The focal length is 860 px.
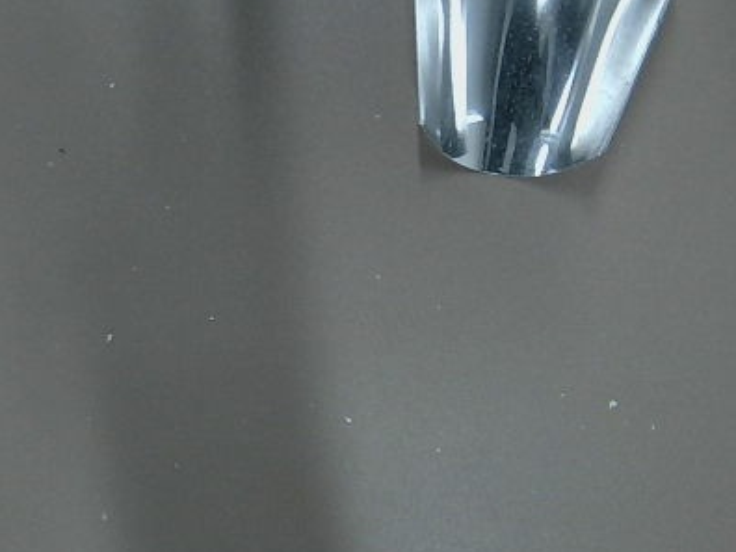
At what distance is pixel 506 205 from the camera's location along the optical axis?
1.108 feet

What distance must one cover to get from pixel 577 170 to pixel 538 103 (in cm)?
3.5

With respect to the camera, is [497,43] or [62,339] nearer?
[497,43]

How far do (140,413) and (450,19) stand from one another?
0.643ft

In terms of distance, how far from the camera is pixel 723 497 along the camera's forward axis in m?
0.344

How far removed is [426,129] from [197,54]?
97 mm

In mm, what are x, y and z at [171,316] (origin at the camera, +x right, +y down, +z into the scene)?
(-79, 17, 343)

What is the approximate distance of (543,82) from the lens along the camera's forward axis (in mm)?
314

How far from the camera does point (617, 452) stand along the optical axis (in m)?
0.344

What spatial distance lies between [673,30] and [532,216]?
0.088 meters

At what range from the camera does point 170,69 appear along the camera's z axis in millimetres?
336

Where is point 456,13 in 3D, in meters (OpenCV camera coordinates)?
(0.032, -0.095, 0.309)

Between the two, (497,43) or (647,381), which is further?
(647,381)

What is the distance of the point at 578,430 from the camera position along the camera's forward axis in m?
0.344

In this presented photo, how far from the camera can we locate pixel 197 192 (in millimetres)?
340

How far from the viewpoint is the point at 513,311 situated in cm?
34.1

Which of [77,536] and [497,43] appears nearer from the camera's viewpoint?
[497,43]

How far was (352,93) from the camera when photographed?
0.336 metres

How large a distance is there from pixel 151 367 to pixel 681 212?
0.705 ft

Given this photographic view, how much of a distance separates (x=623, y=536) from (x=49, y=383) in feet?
0.768

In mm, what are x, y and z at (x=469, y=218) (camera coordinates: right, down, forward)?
(39, -23, 338)
